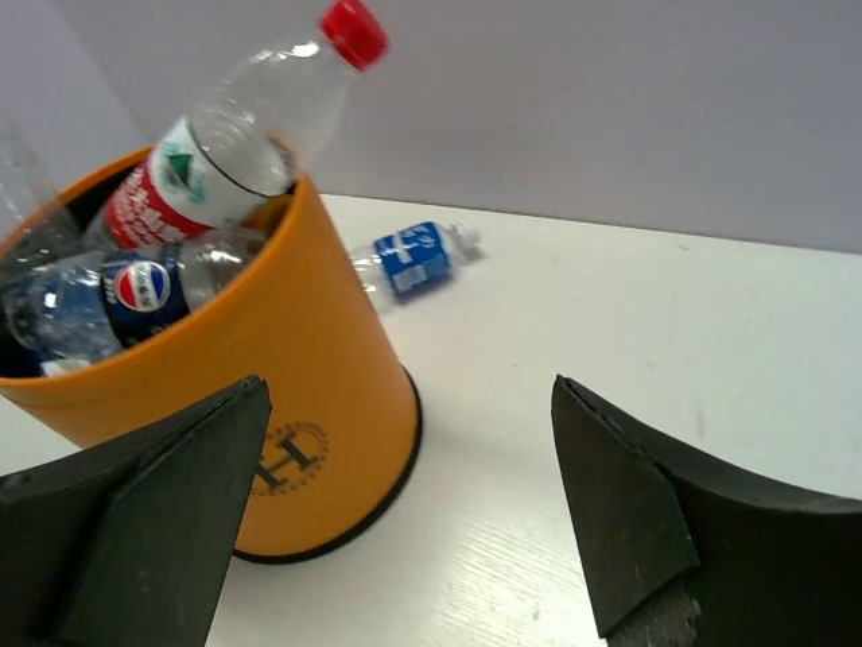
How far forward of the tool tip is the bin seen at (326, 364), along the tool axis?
About 10.0 centimetres
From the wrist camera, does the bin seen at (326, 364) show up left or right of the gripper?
Left
